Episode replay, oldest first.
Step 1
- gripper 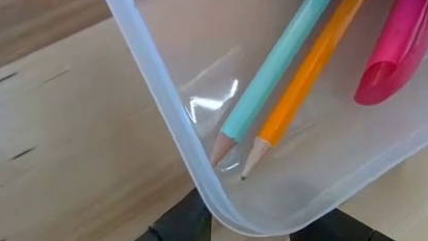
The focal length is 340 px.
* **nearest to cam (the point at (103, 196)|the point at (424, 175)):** the point at (103, 196)
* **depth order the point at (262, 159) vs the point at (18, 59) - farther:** the point at (262, 159)
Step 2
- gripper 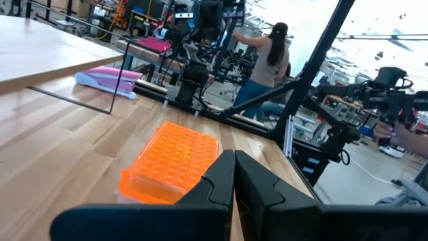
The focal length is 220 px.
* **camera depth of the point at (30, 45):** 0.304 metres
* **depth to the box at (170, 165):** 0.317 metres
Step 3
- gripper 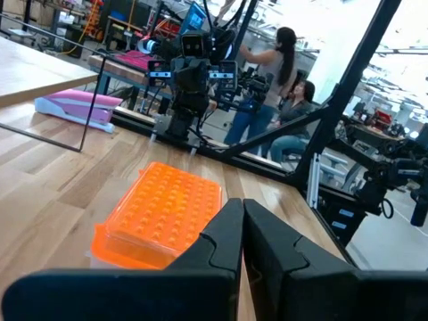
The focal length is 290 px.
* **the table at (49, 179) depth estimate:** 0.429 metres
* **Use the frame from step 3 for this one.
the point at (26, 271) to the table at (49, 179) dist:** 0.183 metres
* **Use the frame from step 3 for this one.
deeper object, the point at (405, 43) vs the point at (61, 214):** the point at (405, 43)
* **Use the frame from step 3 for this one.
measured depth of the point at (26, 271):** 0.277 metres
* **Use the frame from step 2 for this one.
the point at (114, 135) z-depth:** 0.461 metres
